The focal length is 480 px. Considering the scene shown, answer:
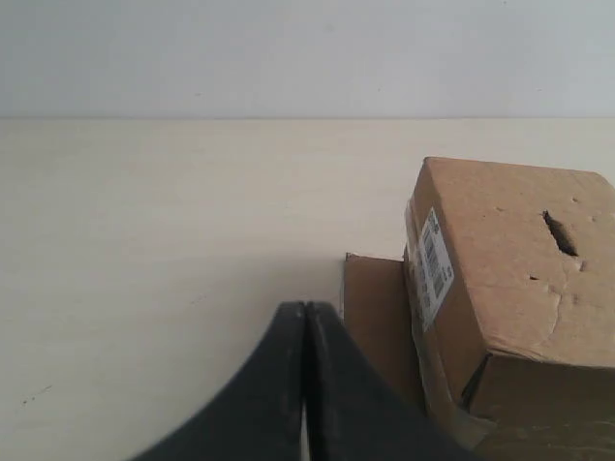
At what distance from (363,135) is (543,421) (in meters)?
0.460

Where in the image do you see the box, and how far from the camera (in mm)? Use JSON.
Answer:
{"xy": [510, 279], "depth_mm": 258}

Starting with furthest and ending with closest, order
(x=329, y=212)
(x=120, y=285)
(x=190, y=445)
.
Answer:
(x=329, y=212), (x=120, y=285), (x=190, y=445)

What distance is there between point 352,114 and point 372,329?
15.49 inches

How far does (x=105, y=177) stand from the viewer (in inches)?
20.05

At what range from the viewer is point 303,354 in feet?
0.309

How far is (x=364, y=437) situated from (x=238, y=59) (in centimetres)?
59.3

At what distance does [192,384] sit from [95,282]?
12.9 centimetres

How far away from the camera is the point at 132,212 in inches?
18.15

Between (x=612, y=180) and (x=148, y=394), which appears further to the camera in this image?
(x=612, y=180)

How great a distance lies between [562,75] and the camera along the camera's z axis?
0.679 m

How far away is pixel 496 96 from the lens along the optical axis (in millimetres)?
686

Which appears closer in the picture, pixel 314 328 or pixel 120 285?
pixel 314 328

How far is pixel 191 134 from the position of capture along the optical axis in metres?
0.604

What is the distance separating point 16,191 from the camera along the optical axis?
477 mm

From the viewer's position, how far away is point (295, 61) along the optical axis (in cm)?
61.0

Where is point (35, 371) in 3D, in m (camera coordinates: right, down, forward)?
(-0.176, 0.091, 0.314)

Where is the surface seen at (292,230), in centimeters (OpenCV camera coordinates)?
(-1.5, 0.0, 45.3)
